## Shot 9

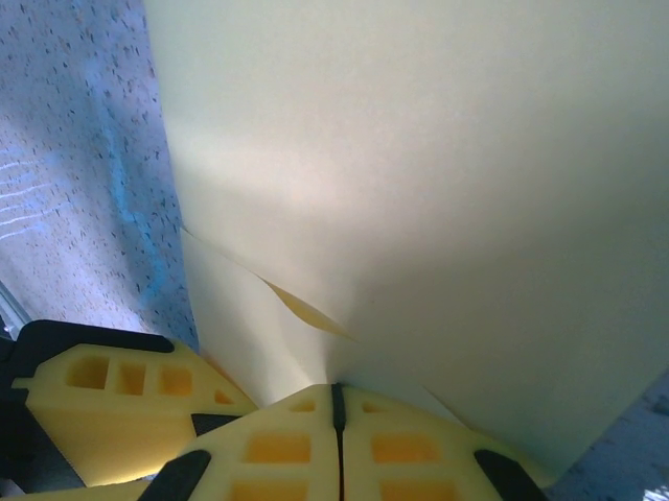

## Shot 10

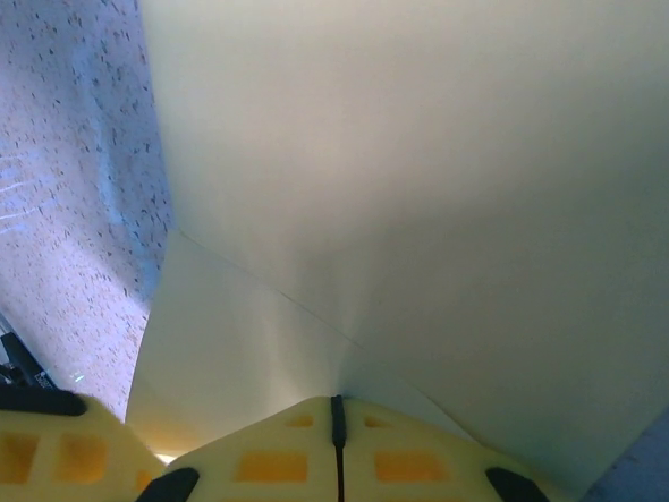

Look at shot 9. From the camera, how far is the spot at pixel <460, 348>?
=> 0.067 m
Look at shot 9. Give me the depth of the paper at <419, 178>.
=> 0.059 m
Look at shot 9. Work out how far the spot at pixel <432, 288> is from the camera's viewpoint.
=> 0.065 m
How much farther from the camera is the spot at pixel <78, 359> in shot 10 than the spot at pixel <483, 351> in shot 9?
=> 0.194 m
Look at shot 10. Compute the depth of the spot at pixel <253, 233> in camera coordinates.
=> 0.090 m
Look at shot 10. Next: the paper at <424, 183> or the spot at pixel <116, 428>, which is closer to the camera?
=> The paper at <424, 183>
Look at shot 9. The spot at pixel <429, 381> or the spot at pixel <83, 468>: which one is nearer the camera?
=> The spot at pixel <429, 381>
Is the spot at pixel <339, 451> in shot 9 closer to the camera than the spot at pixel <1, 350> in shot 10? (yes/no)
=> Yes
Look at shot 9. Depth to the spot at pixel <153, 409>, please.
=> 0.109 m
